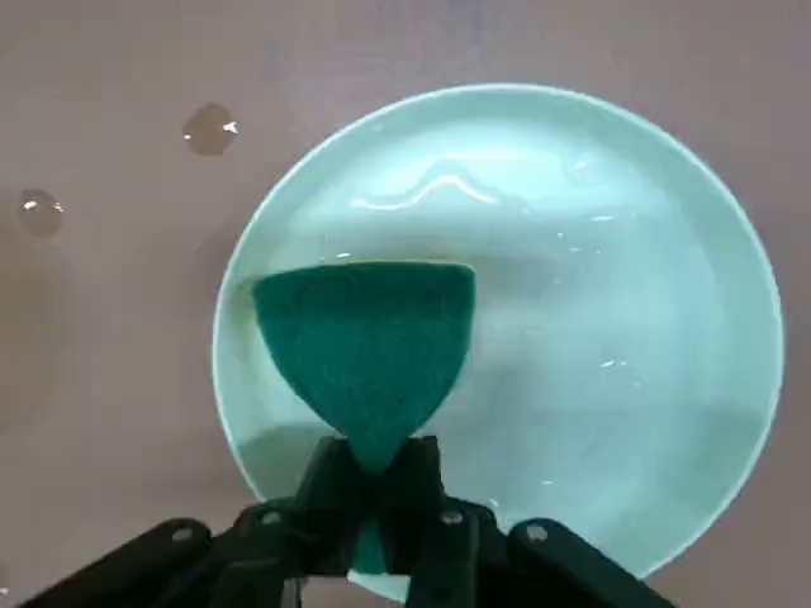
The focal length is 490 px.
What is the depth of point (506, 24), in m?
0.153
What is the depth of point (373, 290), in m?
0.134
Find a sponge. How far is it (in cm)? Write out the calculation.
Pixel: (364, 350)
Opposite edges: (364, 262), (364, 469)
Apparent span = 469 − 262 = 207 px
True span ≈ 5.6 cm
Depth = focal length × true span ÷ apparent span = 490 × 5.6 ÷ 207 = 13.3 cm
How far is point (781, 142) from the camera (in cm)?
15.5
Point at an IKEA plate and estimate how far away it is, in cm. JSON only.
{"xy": [608, 316], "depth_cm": 16.8}
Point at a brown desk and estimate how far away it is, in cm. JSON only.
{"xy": [103, 316], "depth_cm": 18.6}
